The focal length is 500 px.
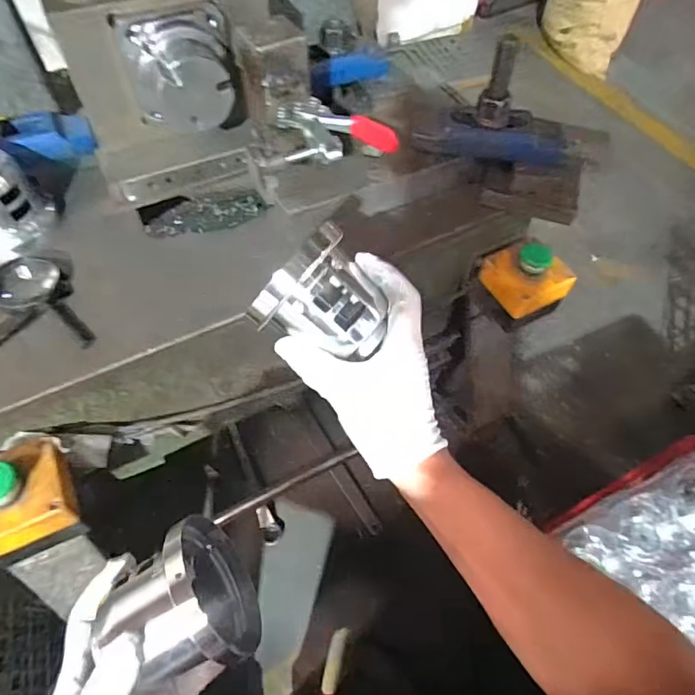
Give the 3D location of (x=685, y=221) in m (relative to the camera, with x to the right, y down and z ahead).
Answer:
(1.138, -0.423, 1.678)

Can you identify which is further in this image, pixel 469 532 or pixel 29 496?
pixel 29 496

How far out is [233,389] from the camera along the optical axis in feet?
1.780

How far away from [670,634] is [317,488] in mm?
921

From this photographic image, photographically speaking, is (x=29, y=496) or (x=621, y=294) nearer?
(x=29, y=496)

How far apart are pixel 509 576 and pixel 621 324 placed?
1.451 meters

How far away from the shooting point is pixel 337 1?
2.243ft

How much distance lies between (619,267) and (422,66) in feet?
4.296

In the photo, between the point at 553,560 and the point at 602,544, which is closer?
the point at 553,560

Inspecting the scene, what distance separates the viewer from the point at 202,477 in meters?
1.161

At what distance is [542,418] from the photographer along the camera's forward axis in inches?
52.22

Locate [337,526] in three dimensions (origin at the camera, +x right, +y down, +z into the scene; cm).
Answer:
(-2.4, 42.0, 116.7)

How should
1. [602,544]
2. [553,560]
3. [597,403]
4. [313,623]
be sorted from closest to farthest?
[553,560] < [602,544] < [313,623] < [597,403]

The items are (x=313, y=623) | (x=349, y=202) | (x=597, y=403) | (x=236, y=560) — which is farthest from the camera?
(x=597, y=403)

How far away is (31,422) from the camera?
0.432m

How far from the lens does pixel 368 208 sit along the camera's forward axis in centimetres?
51.7

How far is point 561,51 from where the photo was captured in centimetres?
222.5

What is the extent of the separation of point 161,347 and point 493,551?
317 millimetres

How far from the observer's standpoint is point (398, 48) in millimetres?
2190

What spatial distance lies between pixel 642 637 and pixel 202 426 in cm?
44.3

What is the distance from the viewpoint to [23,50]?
56.6 centimetres

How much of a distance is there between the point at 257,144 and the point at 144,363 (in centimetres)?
25.8

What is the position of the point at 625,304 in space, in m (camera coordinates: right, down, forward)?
(0.893, -0.139, 1.599)
